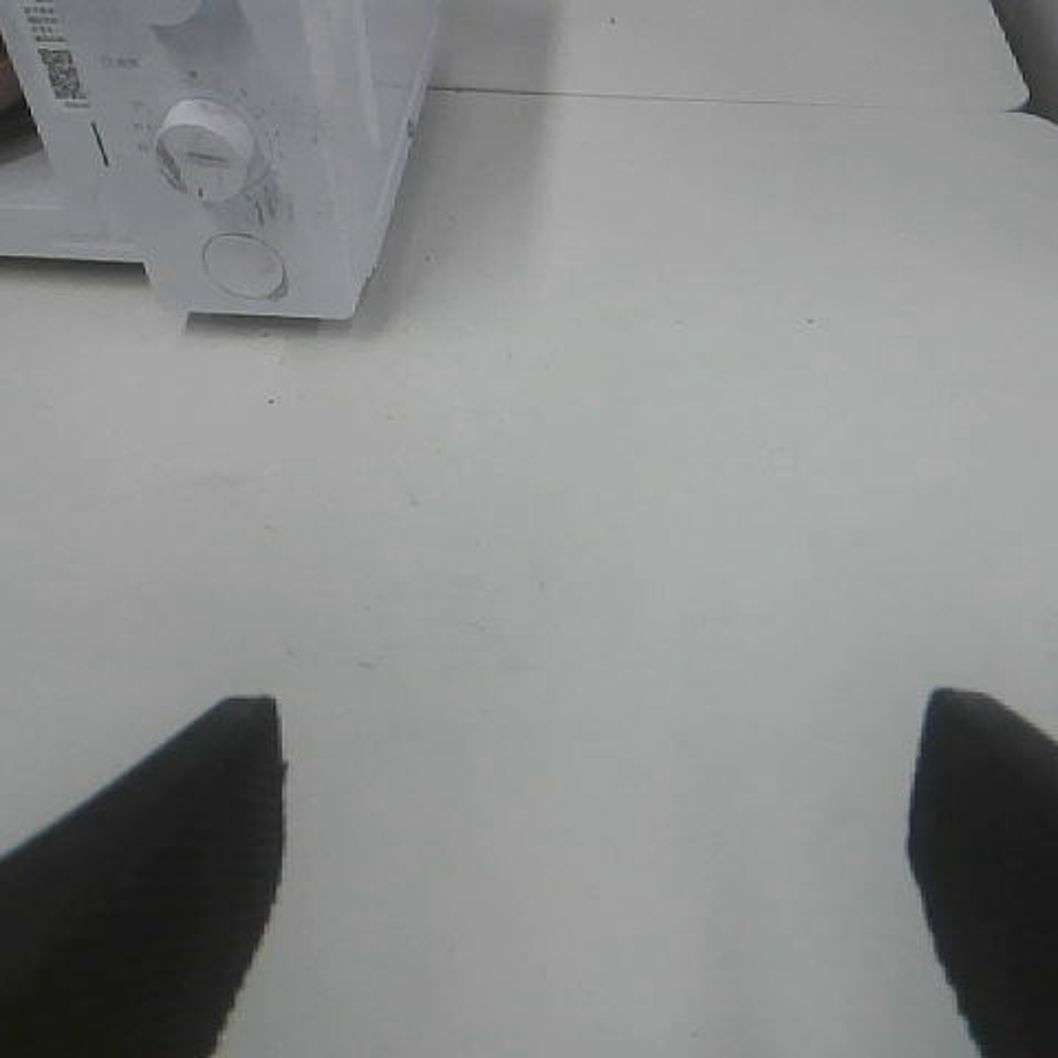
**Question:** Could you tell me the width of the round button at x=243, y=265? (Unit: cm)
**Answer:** 3.5 cm

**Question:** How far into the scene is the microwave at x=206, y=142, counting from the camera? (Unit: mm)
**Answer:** 434 mm

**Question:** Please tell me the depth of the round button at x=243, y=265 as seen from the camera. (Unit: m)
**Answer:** 0.498 m

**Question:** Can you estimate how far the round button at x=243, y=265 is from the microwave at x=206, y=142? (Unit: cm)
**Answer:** 7.4 cm

